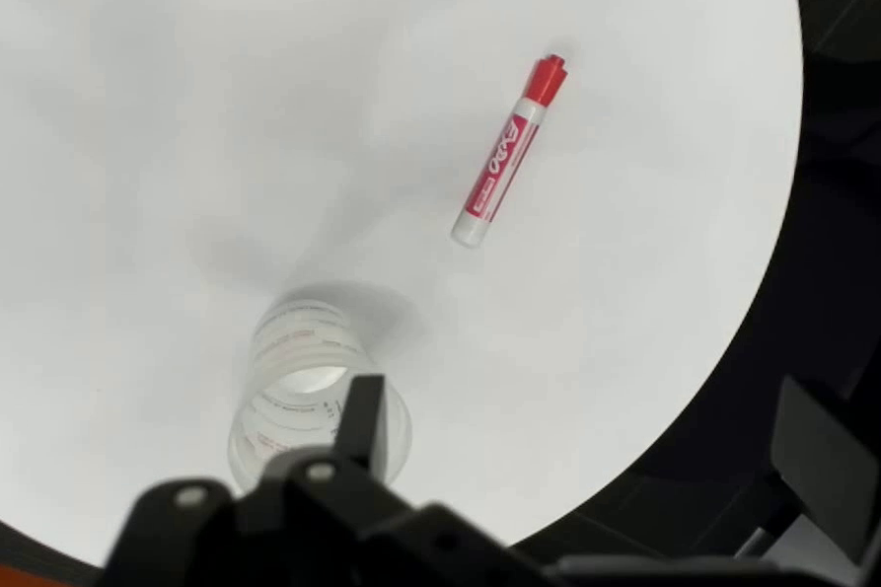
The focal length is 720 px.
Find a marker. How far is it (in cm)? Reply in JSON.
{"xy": [518, 133], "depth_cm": 40.9}
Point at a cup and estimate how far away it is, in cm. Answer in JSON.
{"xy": [307, 355], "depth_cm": 35.9}
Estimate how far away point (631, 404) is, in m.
0.55
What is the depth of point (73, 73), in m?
0.36
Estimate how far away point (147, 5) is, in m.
0.36
